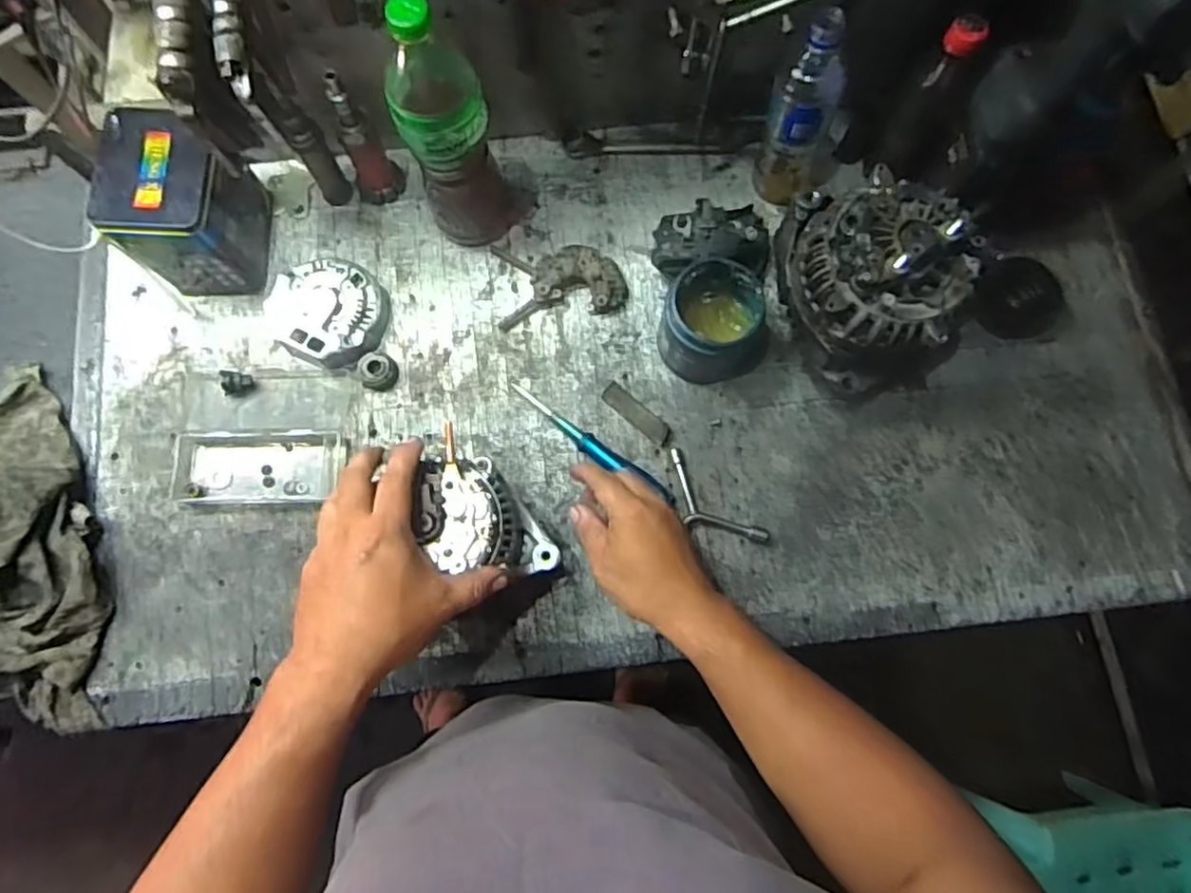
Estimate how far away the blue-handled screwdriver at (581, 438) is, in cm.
67.8
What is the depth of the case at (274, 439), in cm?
67.2
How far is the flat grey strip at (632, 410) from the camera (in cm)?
68.9
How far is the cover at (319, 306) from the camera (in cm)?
69.6
